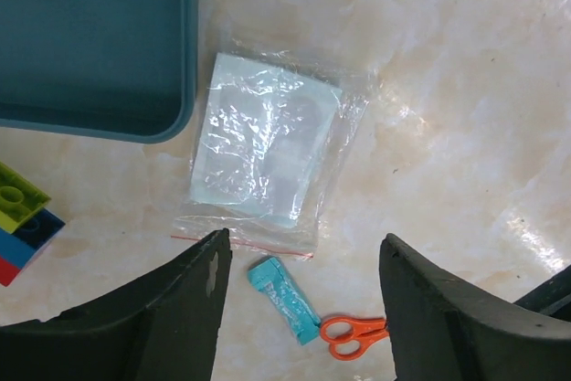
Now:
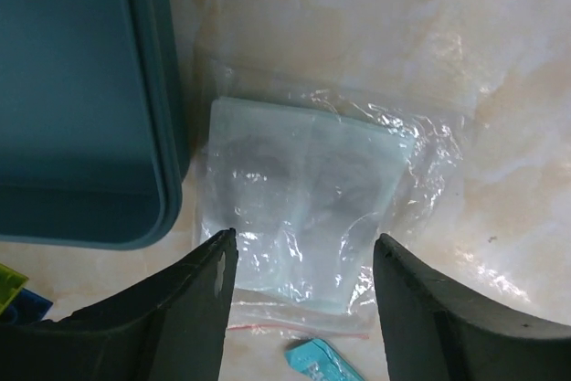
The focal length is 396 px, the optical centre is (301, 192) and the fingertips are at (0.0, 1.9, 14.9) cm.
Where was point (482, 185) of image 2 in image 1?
[386, 128]
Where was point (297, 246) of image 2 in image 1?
[263, 168]
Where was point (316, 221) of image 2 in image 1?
[277, 147]
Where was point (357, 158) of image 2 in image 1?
[307, 100]
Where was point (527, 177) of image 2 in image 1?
[413, 124]
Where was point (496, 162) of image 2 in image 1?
[393, 111]
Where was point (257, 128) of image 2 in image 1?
[244, 74]
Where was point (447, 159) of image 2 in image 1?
[362, 107]
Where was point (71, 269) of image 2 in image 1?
[89, 190]
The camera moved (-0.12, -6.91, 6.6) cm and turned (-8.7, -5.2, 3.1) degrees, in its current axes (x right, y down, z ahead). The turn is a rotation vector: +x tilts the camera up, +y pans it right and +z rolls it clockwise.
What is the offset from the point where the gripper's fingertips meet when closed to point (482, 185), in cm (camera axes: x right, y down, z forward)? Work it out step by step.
In image 1: (386, 128)
Lens distortion: small
Corrected for the turn = (386, 128) rotated by (8.7, 5.2, -3.1) degrees = (423, 56)
Shift in y = 56 - 185 = -129 px
Pixels from centre = 56 - 192 = -136 px
Depth = (focal length * move down - pixels from centre * move ahead) / shift = (396 * (-6.91) - (-136) * 6.6) / (-129) = (-2736.36 - (-897.6)) / (-129) = -1838.76 / (-129) = 14.3 cm
Right of the camera = (x - centre x) * depth / focal length = (482 - 301) * 14.3 / 396 = 6.5 cm
Down from the camera = (y - centre y) * depth / focal length = (185 - 192) * 14.3 / 396 = -0.3 cm
Offset = (right, down, depth) - fingertips = (6.5, -0.3, 14.3) - (0.0, 1.9, 14.9) = (6.5, -2.2, -0.6) cm
Would closing now pinch that exact spot? no
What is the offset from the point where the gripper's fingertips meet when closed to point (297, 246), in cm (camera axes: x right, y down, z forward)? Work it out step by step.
In image 1: (263, 168)
Lens distortion: small
Corrected for the turn = (263, 168) rotated by (8.7, 5.2, -3.1) degrees = (296, 108)
Shift in y = 108 - 246 = -138 px
Pixels from centre = 108 - 192 = -84 px
Depth = (focal length * move down - pixels from centre * move ahead) / shift = (396 * (-6.91) - (-84) * 6.6) / (-138) = (-2736.36 - (-554.4)) / (-138) = -2181.96 / (-138) = 15.8 cm
Right of the camera = (x - centre x) * depth / focal length = (297 - 301) * 15.8 / 396 = -0.2 cm
Down from the camera = (y - centre y) * depth / focal length = (246 - 192) * 15.8 / 396 = 2.2 cm
Offset = (right, down, depth) - fingertips = (-0.2, 2.2, 15.8) - (0.0, 1.9, 14.9) = (-0.2, 0.3, 0.9) cm
Would closing now pinch that exact spot? yes
